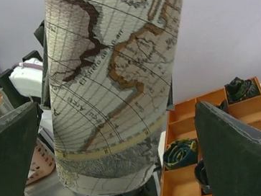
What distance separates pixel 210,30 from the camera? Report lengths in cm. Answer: 78.1 cm
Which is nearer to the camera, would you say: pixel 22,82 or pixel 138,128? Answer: Pixel 138,128
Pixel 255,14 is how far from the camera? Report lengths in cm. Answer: 76.8 cm
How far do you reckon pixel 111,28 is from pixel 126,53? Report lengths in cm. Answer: 1.3 cm
